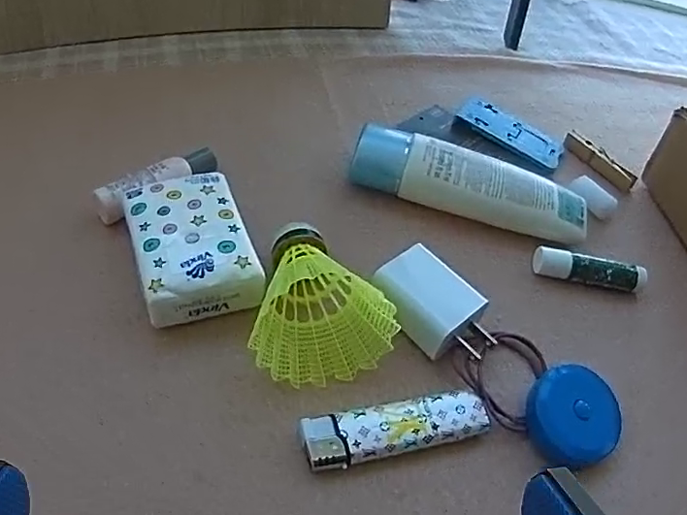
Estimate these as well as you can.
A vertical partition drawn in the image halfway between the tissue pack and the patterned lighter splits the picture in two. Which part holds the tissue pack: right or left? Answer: left
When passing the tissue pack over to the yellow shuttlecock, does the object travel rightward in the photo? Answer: yes
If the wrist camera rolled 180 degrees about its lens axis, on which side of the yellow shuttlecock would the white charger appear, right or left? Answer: left
